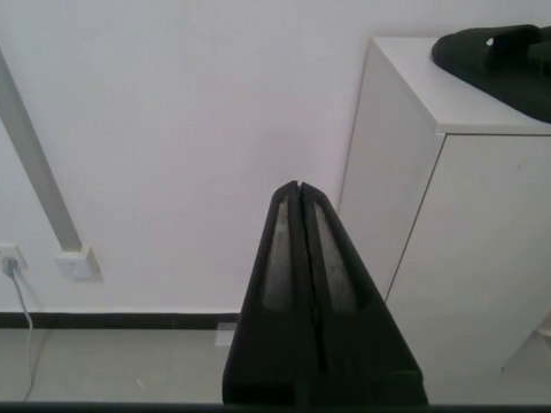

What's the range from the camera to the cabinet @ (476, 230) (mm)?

412mm

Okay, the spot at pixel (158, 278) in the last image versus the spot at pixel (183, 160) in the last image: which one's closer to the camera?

The spot at pixel (183, 160) in the last image

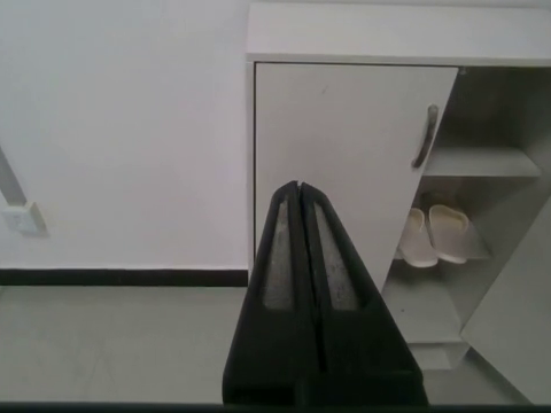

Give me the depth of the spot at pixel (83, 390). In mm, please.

884mm

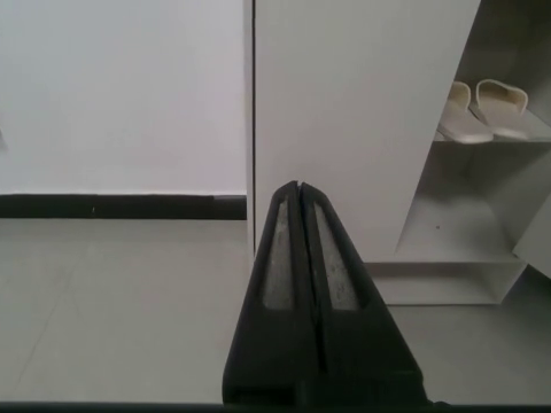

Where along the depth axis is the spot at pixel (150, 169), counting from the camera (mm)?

854mm

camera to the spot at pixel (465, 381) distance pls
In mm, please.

664mm

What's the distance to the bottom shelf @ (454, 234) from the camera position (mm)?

734mm

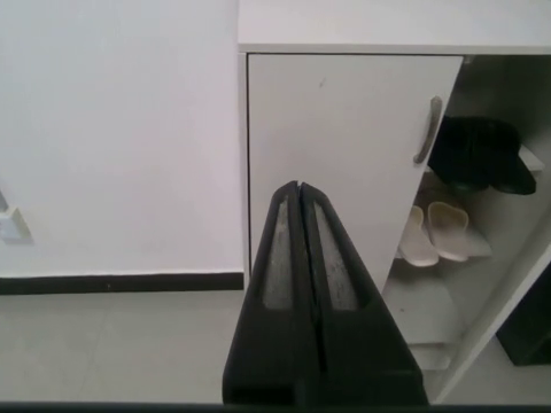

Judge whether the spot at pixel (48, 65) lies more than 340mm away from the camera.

Yes

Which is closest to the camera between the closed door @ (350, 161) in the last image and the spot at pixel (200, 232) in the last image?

The closed door @ (350, 161) in the last image

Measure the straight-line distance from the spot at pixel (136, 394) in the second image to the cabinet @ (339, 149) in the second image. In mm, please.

761mm

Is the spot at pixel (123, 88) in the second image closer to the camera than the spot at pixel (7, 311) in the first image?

Yes

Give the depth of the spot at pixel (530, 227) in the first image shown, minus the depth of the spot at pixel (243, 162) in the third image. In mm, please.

-423mm

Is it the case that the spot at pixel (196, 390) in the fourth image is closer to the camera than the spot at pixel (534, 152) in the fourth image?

No

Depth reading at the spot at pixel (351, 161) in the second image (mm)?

530mm

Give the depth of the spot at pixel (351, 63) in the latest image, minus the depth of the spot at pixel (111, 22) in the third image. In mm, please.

-241mm

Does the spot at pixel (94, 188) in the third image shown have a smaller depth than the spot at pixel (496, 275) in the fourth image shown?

No

